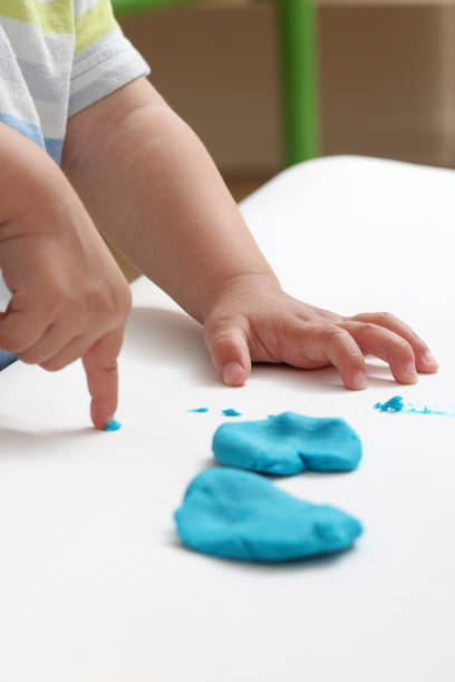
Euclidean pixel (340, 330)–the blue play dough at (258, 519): 16.9 cm
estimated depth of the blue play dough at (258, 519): 51.8 cm
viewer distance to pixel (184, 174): 77.2 cm
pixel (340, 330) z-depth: 66.8 cm
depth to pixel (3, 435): 60.1 cm
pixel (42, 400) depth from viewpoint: 63.6 cm
